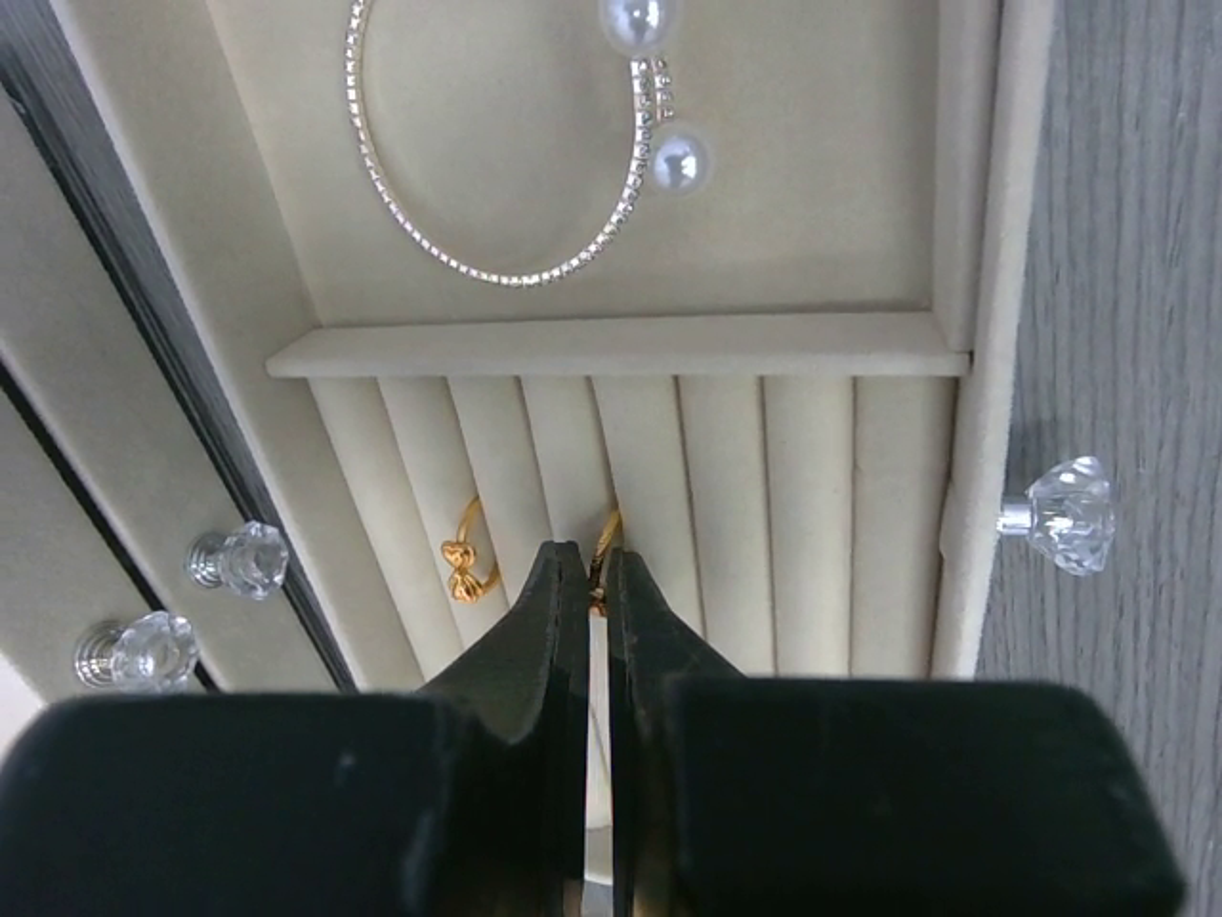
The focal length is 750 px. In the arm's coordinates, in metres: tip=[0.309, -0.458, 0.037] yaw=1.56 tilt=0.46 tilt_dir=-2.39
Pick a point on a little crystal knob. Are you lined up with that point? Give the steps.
Little crystal knob: pixel (1066, 514)
Where the gripper would land: (601, 544)
Offset right in the image ≈ 0.078 m
Offset up in the image ≈ 0.027 m
Image right, in the arm's axes = (cos(yaw), sin(yaw)) = (cos(1.56), sin(1.56)) = (0.011, 1.000)
Image up, in the arm's axes = (-sin(yaw), cos(yaw)) = (-1.000, 0.011)
Move = offset right × image right + offset up × image up = 0.078 × (0.011, 1.000) + 0.027 × (-1.000, 0.011) = (-0.026, 0.078) m
Goal = tip + move = (0.309, -0.458) + (-0.026, 0.078) = (0.283, -0.380) m
Length of the move = √((-0.026)² + 0.078²) = 0.082 m
Lined up (within 0.02 m)? 0.082 ≥ 0.02, so no
